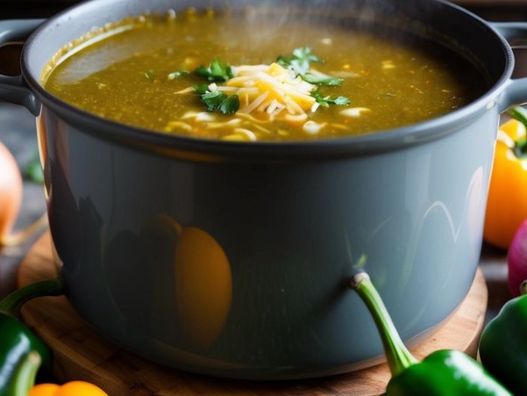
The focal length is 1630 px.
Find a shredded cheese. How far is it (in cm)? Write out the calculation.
Location: (269, 91)
Opposite edges: (210, 84), (318, 104)
Size in pixels = sqrt((318 - 210)^2 + (104 - 84)^2) = 110 px
Actual size: about 5.8 cm
Depth = focal length * actual size / size in pixels = 1630 * 5.8 / 110 = 85.9 cm
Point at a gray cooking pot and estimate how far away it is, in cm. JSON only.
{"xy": [267, 202], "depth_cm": 71.3}
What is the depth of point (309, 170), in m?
0.708
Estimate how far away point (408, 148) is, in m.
0.720
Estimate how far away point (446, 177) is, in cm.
74.8
